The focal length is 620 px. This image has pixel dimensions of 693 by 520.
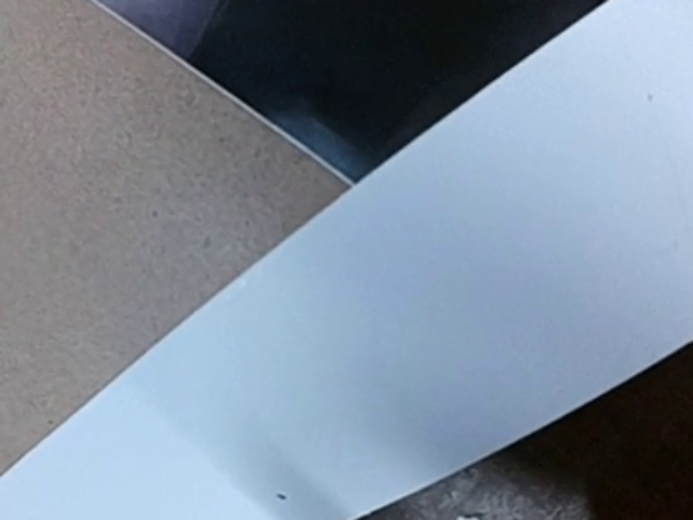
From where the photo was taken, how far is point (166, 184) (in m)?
0.113

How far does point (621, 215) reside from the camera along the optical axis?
8.7 centimetres

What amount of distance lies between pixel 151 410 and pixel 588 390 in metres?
0.088

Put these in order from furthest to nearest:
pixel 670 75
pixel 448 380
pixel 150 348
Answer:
1. pixel 150 348
2. pixel 448 380
3. pixel 670 75

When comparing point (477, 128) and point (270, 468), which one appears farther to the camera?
point (270, 468)

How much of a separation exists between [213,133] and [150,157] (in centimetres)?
1.5

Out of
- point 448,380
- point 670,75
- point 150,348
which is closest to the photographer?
point 670,75

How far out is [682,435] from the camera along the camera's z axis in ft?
0.296

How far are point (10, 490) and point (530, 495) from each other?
0.467 ft

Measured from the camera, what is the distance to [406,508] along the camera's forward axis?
0.110 meters

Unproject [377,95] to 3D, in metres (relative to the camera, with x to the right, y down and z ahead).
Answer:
(0.005, -0.026, 0.096)

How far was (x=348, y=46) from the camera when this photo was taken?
0.316 feet

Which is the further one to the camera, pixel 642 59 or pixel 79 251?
pixel 79 251

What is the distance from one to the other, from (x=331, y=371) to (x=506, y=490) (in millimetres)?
38

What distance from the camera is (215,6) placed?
103mm

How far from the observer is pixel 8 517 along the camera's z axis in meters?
0.156

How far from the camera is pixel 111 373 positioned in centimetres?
12.7

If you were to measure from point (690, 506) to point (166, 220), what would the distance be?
11.0cm

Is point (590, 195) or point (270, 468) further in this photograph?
point (270, 468)

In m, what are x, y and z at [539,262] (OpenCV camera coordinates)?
(0.030, 0.000, 0.092)

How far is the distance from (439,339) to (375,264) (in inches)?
0.64

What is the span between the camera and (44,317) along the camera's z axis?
13.2 cm

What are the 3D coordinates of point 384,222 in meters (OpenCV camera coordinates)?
(0.006, -0.006, 0.100)
